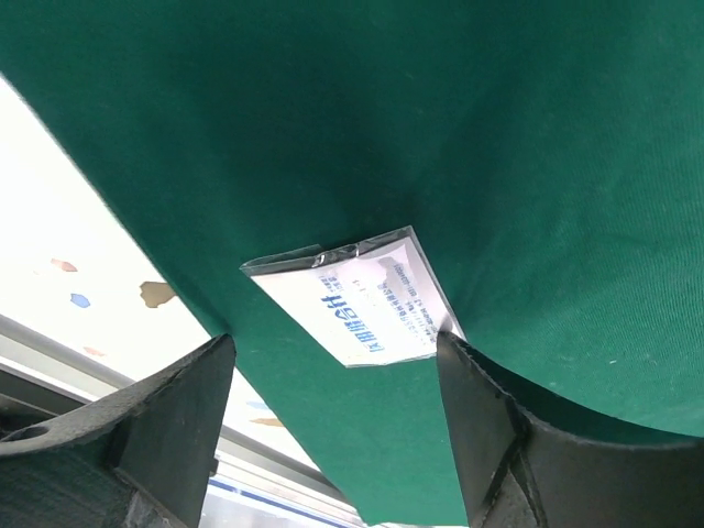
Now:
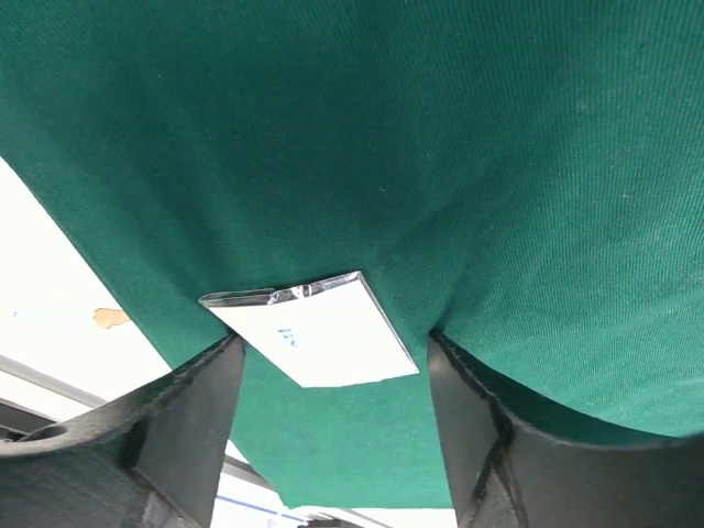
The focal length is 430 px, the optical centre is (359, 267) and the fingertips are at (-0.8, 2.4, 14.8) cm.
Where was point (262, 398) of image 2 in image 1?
[320, 385]
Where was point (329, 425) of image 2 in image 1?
[396, 417]
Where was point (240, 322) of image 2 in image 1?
[281, 292]
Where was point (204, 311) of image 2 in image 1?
[245, 277]
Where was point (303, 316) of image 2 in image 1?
[348, 281]
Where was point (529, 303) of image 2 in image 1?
[614, 229]
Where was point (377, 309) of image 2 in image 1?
[427, 270]
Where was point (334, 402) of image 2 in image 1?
[398, 386]
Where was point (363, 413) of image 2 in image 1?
[432, 399]
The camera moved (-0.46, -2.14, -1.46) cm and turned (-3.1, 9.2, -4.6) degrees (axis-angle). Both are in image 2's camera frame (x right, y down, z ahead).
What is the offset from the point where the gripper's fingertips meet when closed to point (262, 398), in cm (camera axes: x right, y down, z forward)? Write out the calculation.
Same point in image 1: (320, 385)
Lens distortion: small
Without the rotation = (320, 385) rotated by (3.1, -9.2, 4.6) degrees = (241, 357)
Disparity in y = 357 - 398 = -41 px
Pixels from centre = 357 - 267 = 90 px
Depth = (focal length · move down - pixels from centre · move ahead) / disparity = (430 · (-2.14) - 90 · (-1.46)) / (-41) = (-920.2 - (-131.4)) / (-41) = -788.8 / (-41) = 19.2 cm
Right of the camera = (x - centre x) · depth / focal length = (262 - 359) · 19.2 / 430 = -4.3 cm
Down from the camera = (y - centre y) · depth / focal length = (398 - 267) · 19.2 / 430 = 5.8 cm
Offset = (right, down, depth) - fingertips = (-4.3, 5.8, 19.2) - (-0.8, 2.4, 14.8) = (-3.5, 3.4, 4.4) cm
Is that point where the fingertips would close? no
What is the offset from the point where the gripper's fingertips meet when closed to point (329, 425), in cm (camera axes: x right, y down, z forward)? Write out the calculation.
Same point in image 1: (396, 417)
Lens distortion: small
Without the rotation = (396, 417) rotated by (3.1, -9.2, 4.6) degrees = (316, 391)
Disparity in y = 391 - 425 = -34 px
Pixels from centre = 391 - 267 = 124 px
Depth = (focal length · move down - pixels from centre · move ahead) / disparity = (430 · (-2.14) - 124 · (-1.46)) / (-34) = (-920.2 - (-181.04)) / (-34) = -739.16 / (-34) = 21.7 cm
Right of the camera = (x - centre x) · depth / focal length = (329 - 359) · 21.7 / 430 = -1.5 cm
Down from the camera = (y - centre y) · depth / focal length = (425 - 267) · 21.7 / 430 = 8.0 cm
Offset = (right, down, depth) - fingertips = (-1.5, 8.0, 21.7) - (-0.8, 2.4, 14.8) = (-0.7, 5.6, 6.9) cm
Is that point where the fingertips would close? no
